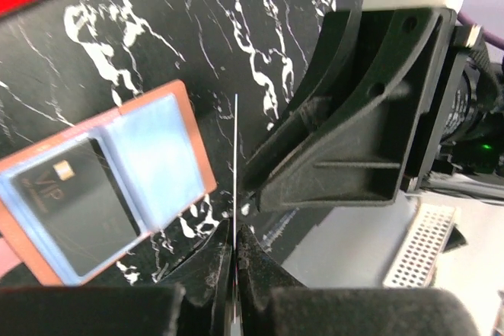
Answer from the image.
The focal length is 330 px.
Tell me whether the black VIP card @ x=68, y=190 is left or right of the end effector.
Left

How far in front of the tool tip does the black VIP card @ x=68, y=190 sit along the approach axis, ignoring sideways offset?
About 2.1 in

